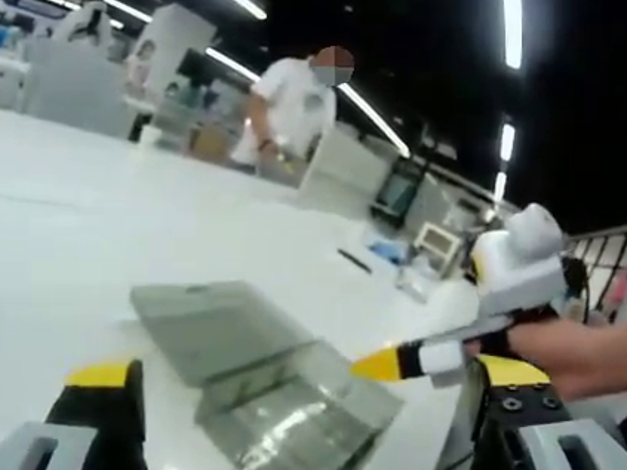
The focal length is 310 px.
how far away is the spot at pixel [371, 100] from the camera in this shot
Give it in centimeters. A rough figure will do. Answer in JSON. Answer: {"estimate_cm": 489}
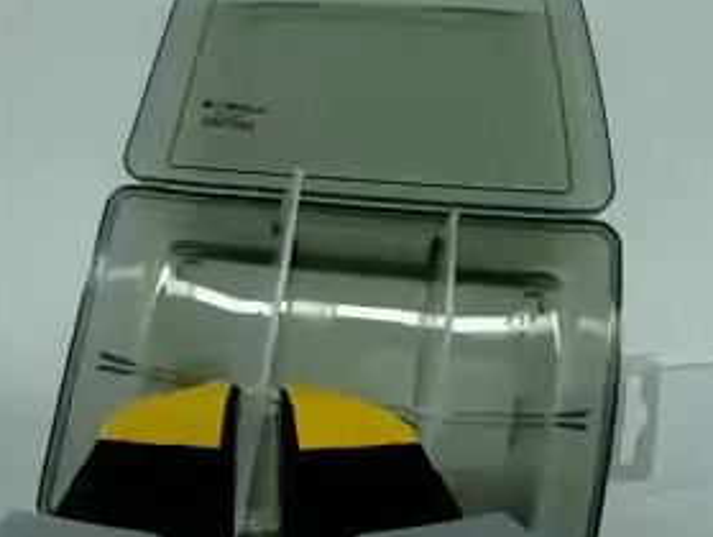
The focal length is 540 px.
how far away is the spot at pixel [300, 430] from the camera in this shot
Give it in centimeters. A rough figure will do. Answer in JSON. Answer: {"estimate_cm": 10}
